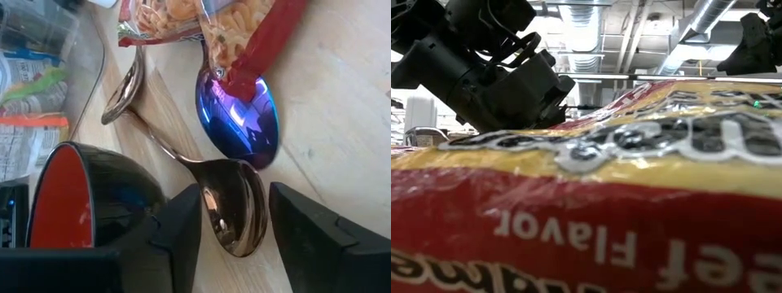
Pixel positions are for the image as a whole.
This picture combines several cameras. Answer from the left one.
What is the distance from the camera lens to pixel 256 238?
10.6 cm

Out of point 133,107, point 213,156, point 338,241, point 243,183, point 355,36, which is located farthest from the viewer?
point 133,107

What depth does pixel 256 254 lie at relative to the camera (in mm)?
106

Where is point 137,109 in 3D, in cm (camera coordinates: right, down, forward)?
(-4.2, -2.7, 19.4)

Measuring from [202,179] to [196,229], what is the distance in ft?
0.138

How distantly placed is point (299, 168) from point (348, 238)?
0.040 meters

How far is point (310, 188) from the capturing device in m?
0.092

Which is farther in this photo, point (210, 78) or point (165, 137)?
point (165, 137)

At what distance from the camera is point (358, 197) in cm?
8.0

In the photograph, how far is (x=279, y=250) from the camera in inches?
3.62

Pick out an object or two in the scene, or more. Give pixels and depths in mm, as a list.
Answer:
- blue iridescent spoon (237, 115): 114 mm

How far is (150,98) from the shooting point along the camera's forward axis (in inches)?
7.13

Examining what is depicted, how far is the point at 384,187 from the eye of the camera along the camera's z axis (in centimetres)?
7.5

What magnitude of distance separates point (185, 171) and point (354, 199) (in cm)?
8.9

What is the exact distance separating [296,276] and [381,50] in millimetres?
76

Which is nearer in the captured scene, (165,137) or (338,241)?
(338,241)

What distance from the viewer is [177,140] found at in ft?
0.511

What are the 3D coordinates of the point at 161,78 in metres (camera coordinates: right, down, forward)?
(-0.022, -0.044, 0.174)
